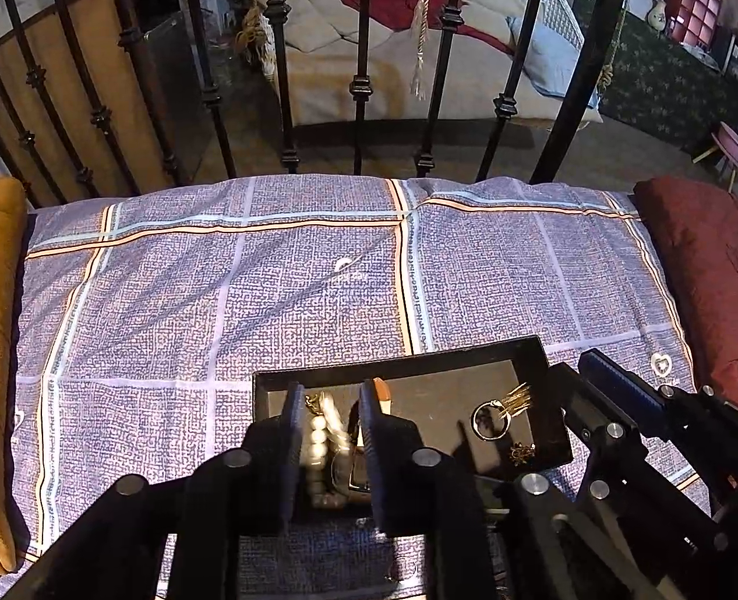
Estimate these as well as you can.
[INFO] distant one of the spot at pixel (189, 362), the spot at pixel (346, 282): The spot at pixel (346, 282).
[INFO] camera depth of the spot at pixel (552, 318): 29.3 cm.
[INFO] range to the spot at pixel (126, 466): 19.0 cm.
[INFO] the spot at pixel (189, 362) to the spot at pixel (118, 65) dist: 50.7 cm.
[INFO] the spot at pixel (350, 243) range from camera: 31.5 cm.
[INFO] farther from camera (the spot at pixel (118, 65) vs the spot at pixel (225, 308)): The spot at pixel (118, 65).
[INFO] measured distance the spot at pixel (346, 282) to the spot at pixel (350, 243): 4.5 cm.
